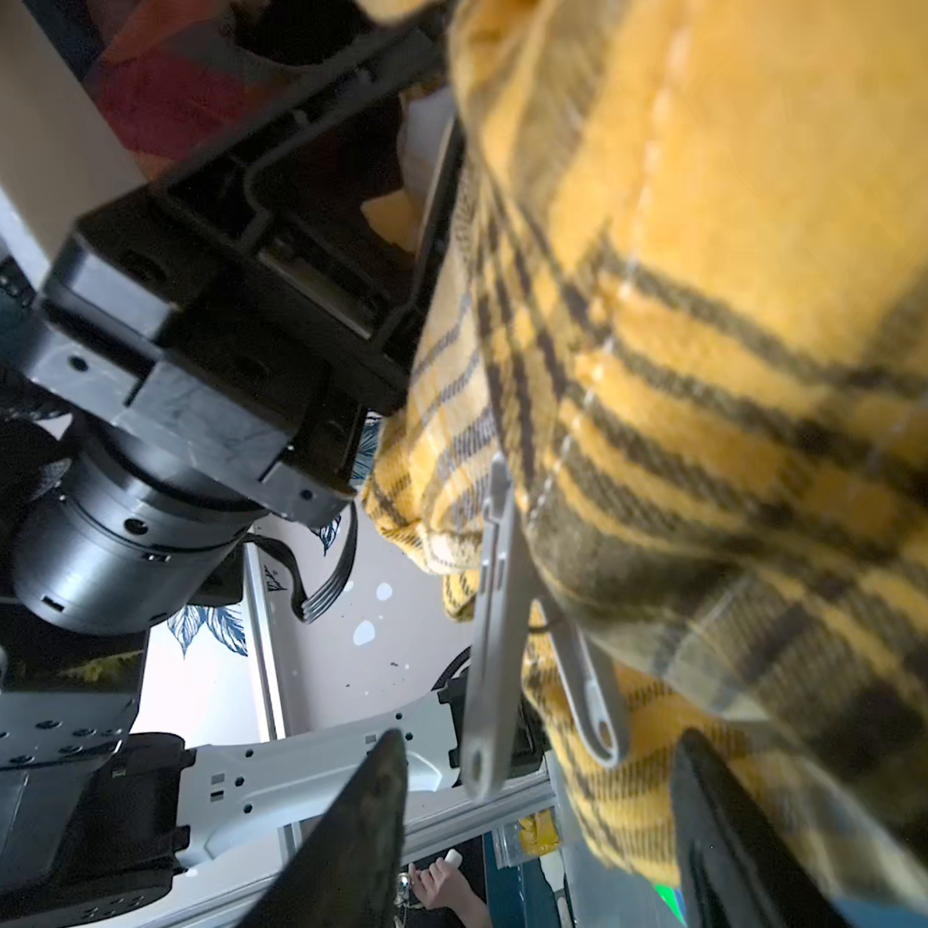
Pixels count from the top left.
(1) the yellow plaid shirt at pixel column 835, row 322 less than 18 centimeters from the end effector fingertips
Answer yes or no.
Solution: Yes
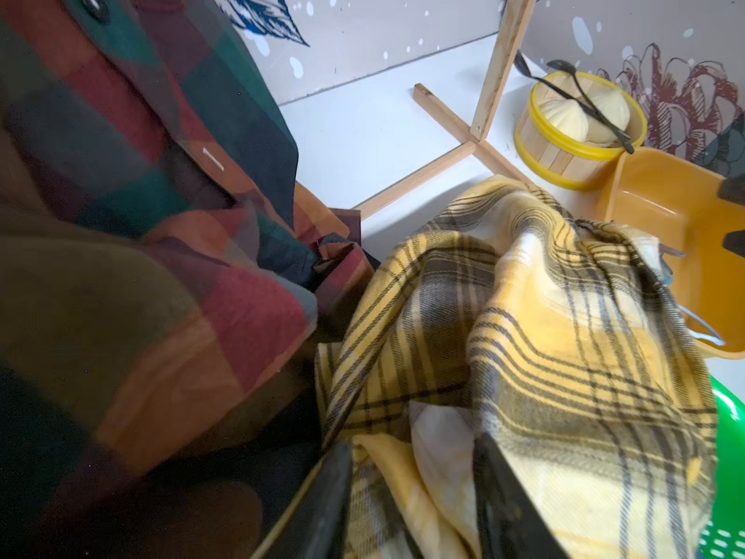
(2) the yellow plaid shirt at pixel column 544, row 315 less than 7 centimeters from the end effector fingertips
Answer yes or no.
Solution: No
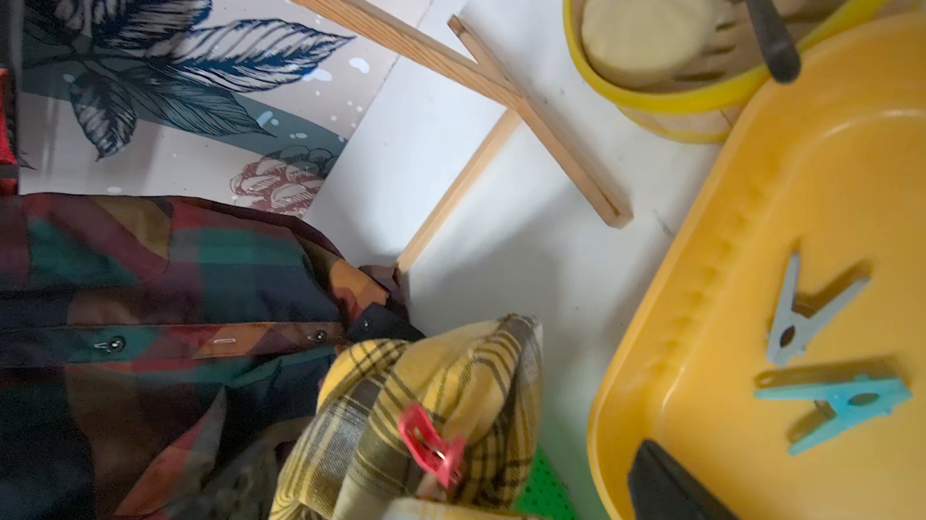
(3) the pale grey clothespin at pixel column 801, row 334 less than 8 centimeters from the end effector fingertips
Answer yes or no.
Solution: No
